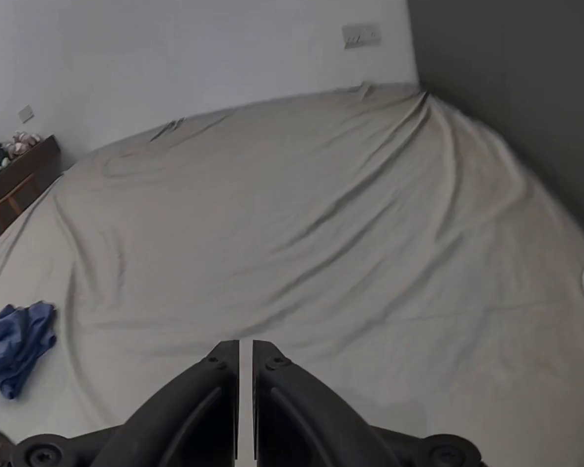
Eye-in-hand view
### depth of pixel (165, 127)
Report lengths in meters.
1.303 m

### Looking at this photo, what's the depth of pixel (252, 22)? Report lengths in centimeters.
105.2 cm

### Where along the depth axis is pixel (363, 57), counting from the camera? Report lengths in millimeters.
1149 mm

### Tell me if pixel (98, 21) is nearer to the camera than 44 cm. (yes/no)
No

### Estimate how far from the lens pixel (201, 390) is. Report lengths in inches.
2.8 in

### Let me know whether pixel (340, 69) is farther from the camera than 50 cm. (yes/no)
Yes

